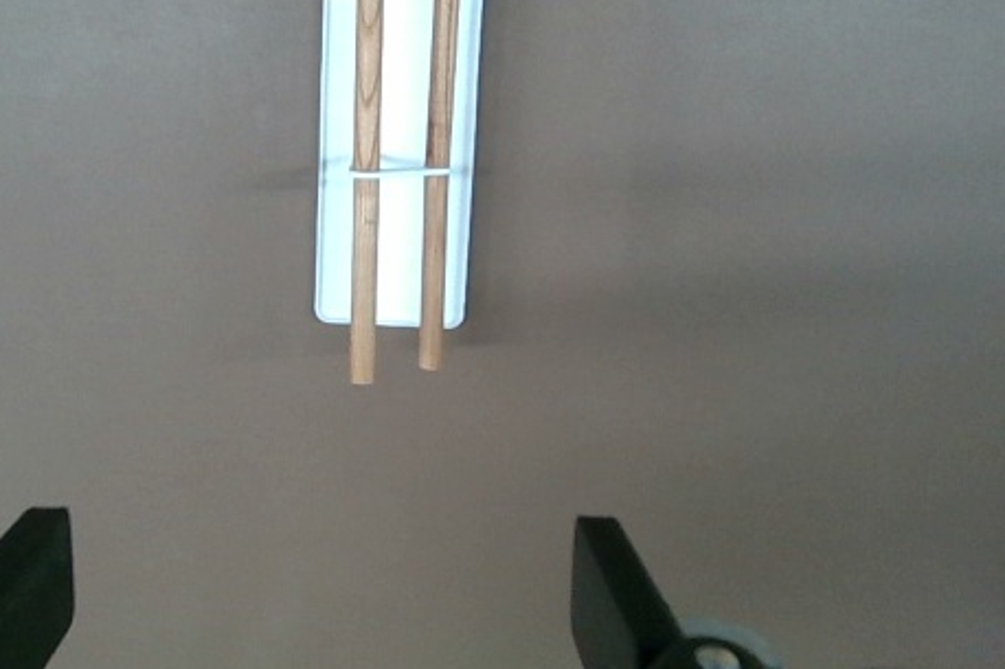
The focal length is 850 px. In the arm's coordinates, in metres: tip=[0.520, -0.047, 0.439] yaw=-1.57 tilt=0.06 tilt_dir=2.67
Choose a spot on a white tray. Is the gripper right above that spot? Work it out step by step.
White tray: at (407, 12)
Spot straight below the gripper: (376, 271)
Offset right in the picture ≈ 0.019 m
Offset up in the picture ≈ 0.151 m
Picture right, in the arm's axes = (cos(yaw), sin(yaw)) = (cos(-1.57), sin(-1.57)) = (0.001, -1.000)
Picture up, in the arm's axes = (-sin(yaw), cos(yaw)) = (1.000, 0.001)
Move = offset right × picture right + offset up × picture up = 0.019 × (0.001, -1.000) + 0.151 × (1.000, 0.001) = (0.151, -0.019) m
Target = tip + move = (0.520, -0.047) + (0.151, -0.019) = (0.671, -0.066) m
Distance to move = √(0.151² + (-0.019)²) = 0.152 m
Lined up (within 0.02 m)? 0.152 ≥ 0.02, so no
